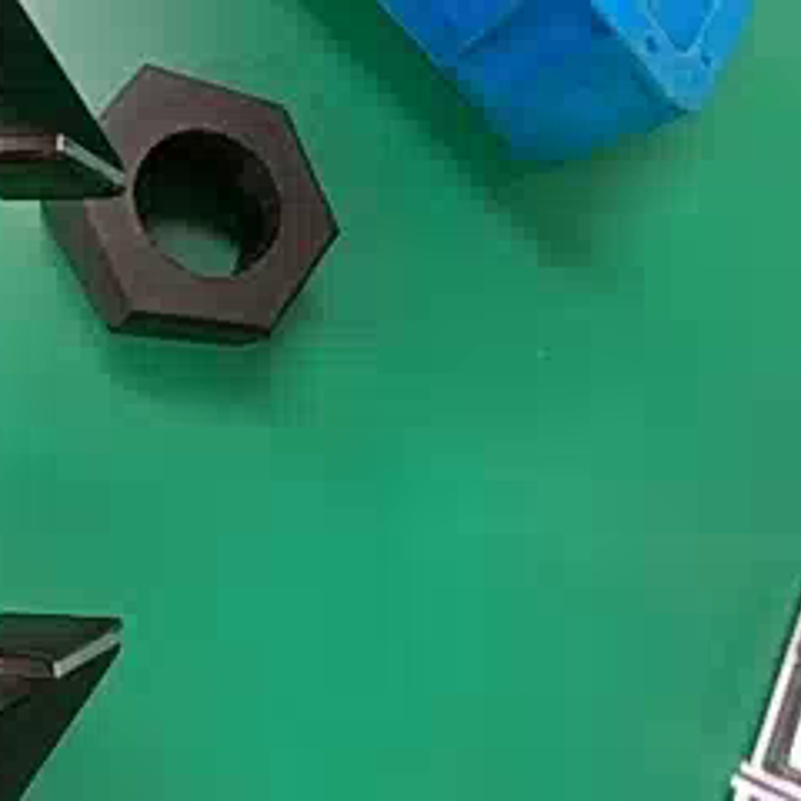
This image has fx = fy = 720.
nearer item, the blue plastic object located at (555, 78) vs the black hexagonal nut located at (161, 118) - the black hexagonal nut
